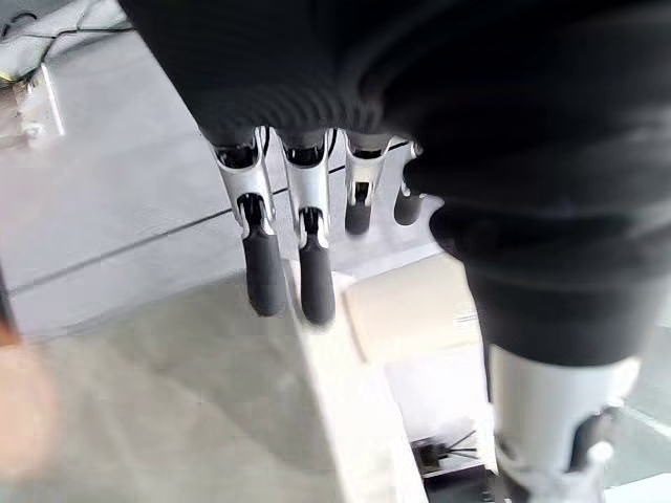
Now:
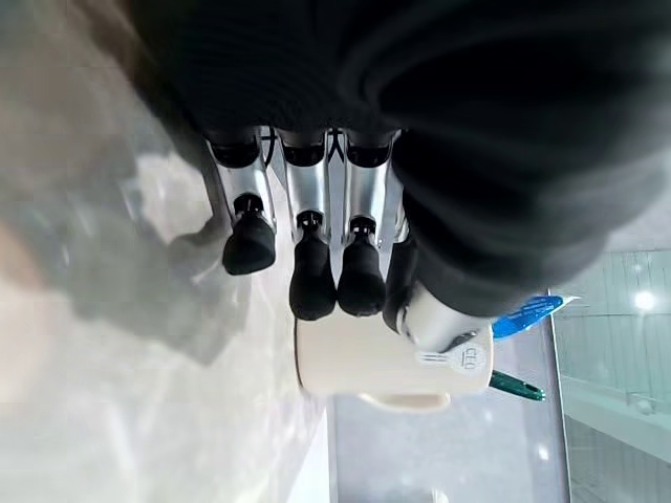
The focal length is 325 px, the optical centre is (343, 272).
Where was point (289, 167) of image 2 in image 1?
on the gripper
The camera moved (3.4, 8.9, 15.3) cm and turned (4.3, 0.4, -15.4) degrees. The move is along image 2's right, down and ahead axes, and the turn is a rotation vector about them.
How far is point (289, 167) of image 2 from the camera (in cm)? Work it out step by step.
Match in image 1: it moves with the camera, so can't triangulate
Depth ≈ 13.0 cm
